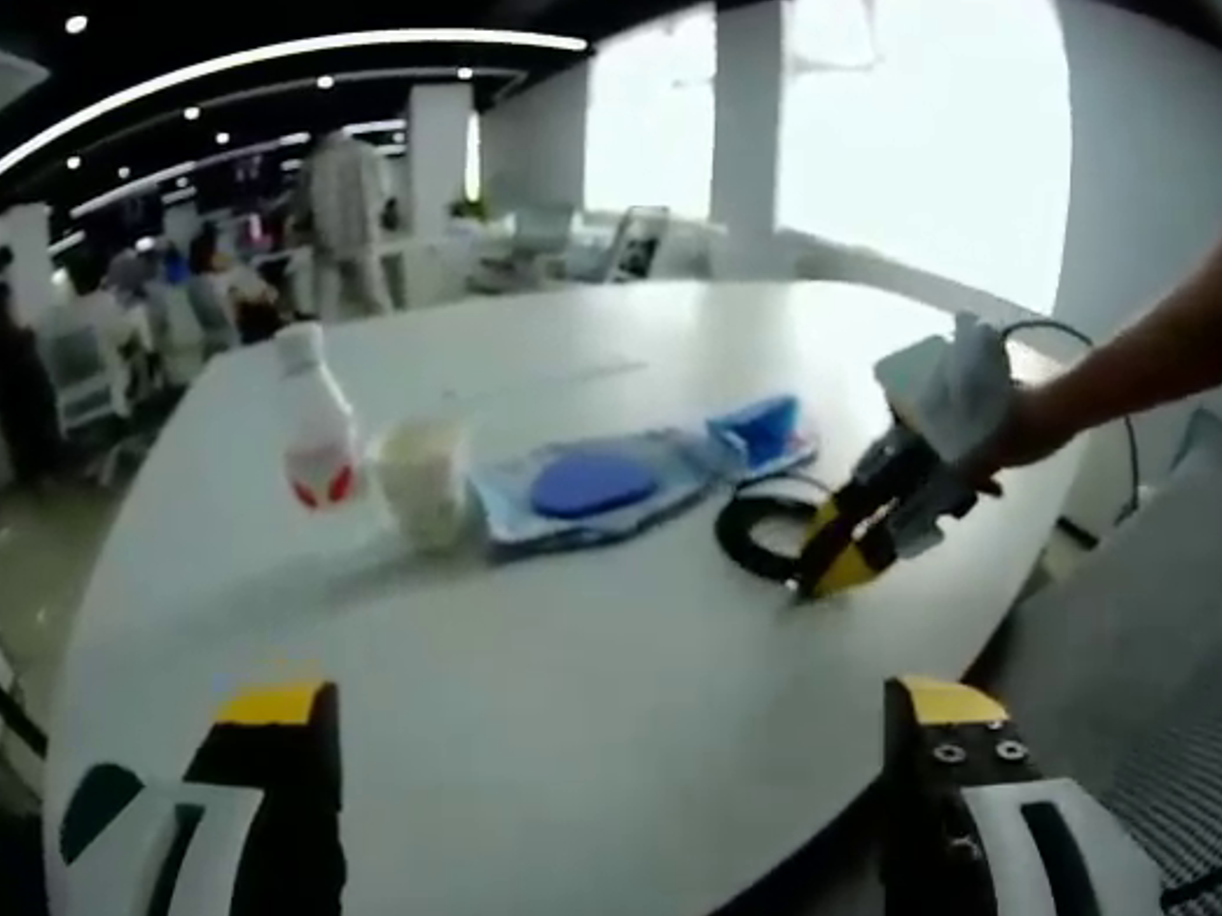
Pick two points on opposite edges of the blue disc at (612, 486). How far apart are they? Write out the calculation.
True span ≈ 10.3 cm
Edges: (533, 486), (657, 486)
Apparent span = 657 − 533 = 124 px
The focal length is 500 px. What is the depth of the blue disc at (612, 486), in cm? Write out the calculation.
Depth = focal length × true span / apparent span = 500 × 10.3 / 124 = 41.5 cm
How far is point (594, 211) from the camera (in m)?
4.187
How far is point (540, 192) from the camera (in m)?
4.774
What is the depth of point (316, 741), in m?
0.071
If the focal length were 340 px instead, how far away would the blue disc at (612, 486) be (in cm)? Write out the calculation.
Depth = focal length × true span / apparent span = 340 × 10.3 / 124 = 28.2 cm
